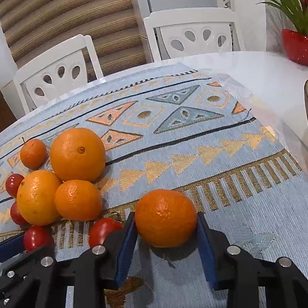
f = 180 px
How wide do my fingers need to spread to hold the mandarin at pixel (165,217) (centimetres)? A rough figure will do.
4
What is the distance between the camera and the mandarin at pixel (165,217) (centimetres)? A rough figure will do.
10
